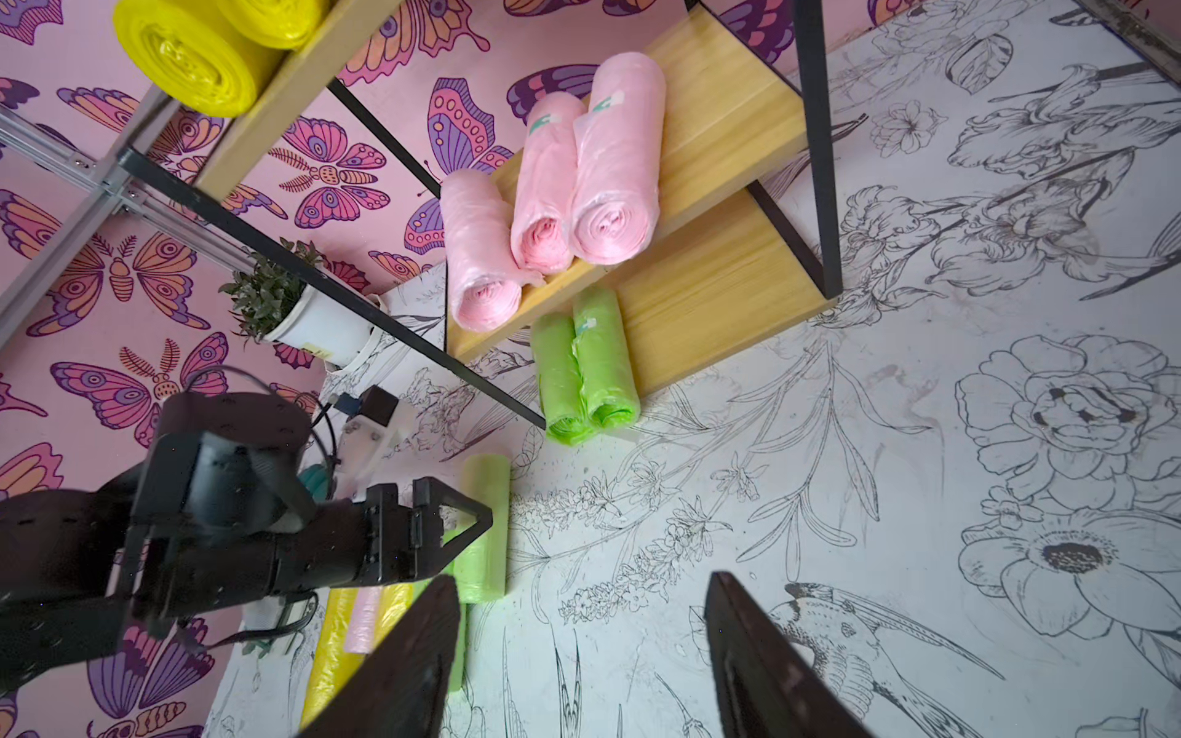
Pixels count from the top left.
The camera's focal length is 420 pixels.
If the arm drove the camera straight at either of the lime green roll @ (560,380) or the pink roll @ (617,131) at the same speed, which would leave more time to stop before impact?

the lime green roll

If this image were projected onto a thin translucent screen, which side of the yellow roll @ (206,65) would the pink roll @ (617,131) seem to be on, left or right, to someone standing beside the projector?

right

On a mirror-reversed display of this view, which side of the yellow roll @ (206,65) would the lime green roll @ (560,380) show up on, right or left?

left

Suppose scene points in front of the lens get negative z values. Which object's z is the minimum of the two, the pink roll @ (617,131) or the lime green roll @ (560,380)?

the lime green roll

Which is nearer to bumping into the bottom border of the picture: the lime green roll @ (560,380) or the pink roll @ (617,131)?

the lime green roll

